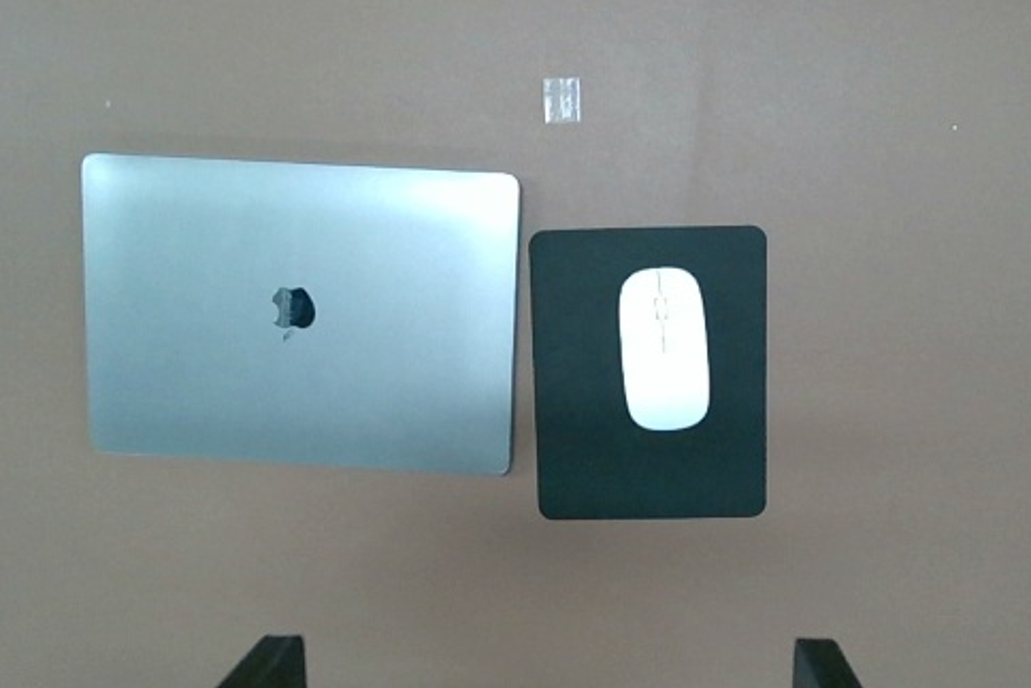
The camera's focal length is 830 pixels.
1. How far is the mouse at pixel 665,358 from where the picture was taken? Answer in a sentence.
The distance between the lens and the mouse at pixel 665,358 is 577 mm.
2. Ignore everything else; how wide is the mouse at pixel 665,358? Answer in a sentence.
The physical width of the mouse at pixel 665,358 comes out to 59 mm.
